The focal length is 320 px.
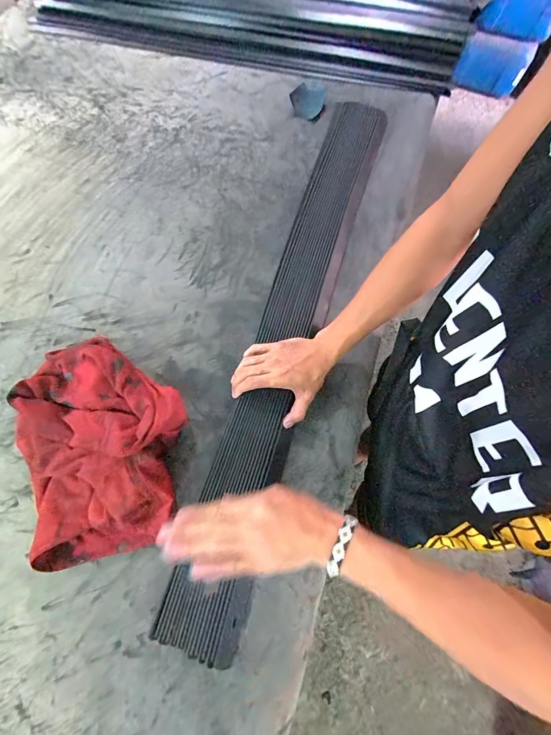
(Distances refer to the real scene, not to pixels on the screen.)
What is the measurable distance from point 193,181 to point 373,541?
2.489 feet

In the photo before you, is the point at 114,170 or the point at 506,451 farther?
the point at 114,170

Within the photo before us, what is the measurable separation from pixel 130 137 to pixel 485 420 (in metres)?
0.91

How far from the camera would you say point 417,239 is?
0.40 metres

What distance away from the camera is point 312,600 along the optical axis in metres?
0.44

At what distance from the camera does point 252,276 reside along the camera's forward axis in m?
0.63

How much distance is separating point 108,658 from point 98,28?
1.38 metres

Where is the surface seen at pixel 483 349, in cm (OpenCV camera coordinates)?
(17.7, -1.5, 27.2)

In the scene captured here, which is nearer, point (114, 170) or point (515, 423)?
point (515, 423)

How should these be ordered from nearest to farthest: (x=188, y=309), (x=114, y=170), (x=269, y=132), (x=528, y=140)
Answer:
1. (x=528, y=140)
2. (x=188, y=309)
3. (x=114, y=170)
4. (x=269, y=132)

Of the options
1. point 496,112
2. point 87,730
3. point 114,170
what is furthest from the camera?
point 496,112

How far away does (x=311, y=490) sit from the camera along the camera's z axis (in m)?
0.48

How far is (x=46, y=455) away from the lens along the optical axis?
43.5 centimetres

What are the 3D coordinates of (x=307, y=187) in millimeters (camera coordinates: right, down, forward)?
(72, -409, 728)

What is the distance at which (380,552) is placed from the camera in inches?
12.63

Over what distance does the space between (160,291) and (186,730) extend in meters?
0.61

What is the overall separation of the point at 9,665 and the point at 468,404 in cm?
60.9

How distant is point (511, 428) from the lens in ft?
0.75

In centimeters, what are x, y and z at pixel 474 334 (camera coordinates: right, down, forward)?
(17.3, -2.8, 27.9)

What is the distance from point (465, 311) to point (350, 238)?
43.7 cm

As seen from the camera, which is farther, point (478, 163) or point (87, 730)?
point (87, 730)

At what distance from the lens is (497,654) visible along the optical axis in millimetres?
235

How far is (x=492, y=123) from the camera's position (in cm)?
202.0
